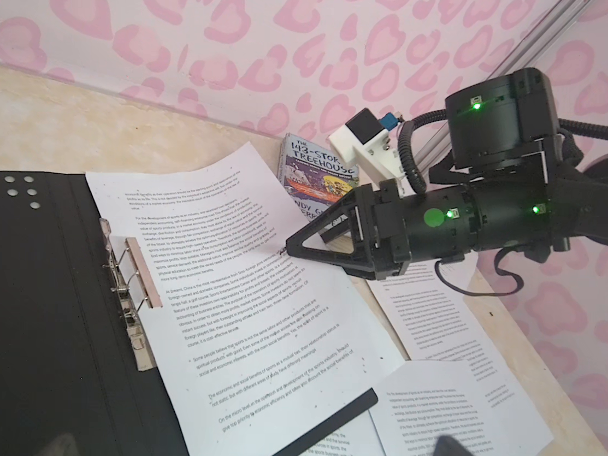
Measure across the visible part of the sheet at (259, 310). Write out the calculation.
True size ≈ 30.9 cm
Edges: (206, 168), (305, 432)
Apparent size = √((305 − 206)² + (432 − 168)²) = 282 px
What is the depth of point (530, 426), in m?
0.487
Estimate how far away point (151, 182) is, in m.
0.414
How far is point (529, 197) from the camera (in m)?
0.280
